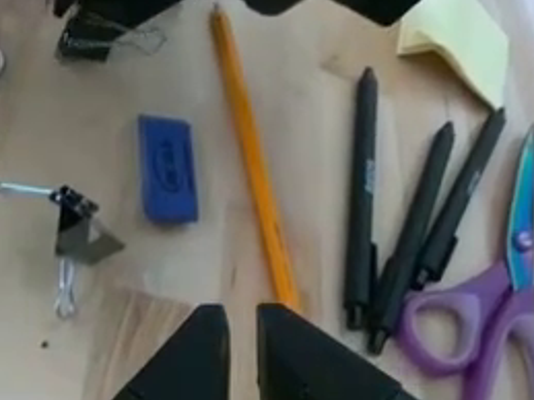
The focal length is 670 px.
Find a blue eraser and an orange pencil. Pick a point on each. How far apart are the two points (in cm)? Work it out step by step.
Blue eraser: pixel (168, 168), depth ≈ 25.9 cm
Orange pencil: pixel (252, 149), depth ≈ 28.3 cm
Difference across the image ≈ 3.6 cm
Depth difference = 28.3 − 25.9 = 2.4 cm
Distance = √(difference across the image² + depth difference²) = √(3.6² + 2.4²) = 4.3 cm
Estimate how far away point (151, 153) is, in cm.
26.0
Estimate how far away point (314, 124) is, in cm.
31.0
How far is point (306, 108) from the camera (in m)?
0.313
